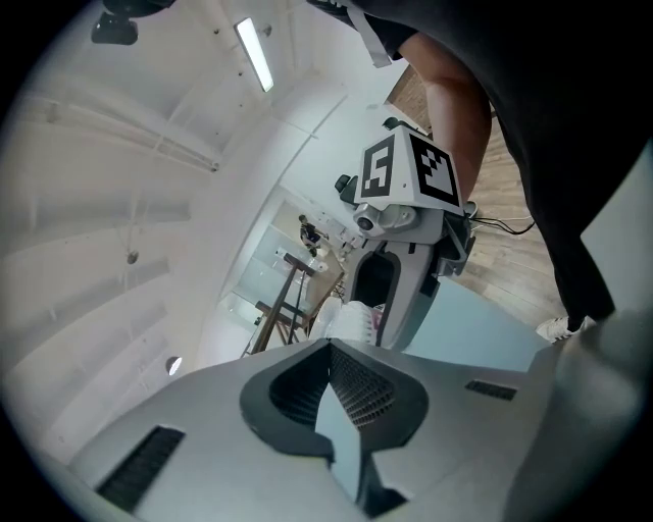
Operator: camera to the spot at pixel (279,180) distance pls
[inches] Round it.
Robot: About 103 in from the camera.
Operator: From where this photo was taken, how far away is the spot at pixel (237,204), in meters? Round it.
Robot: About 2.61 m.
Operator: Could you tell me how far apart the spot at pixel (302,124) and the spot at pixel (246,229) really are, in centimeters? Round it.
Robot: The distance is about 229 cm.
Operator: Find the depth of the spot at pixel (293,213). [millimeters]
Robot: Looks like 4442 mm.
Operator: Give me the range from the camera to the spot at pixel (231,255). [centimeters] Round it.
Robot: Estimated at 287 cm.
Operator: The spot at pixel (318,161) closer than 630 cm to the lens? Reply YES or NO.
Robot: YES.
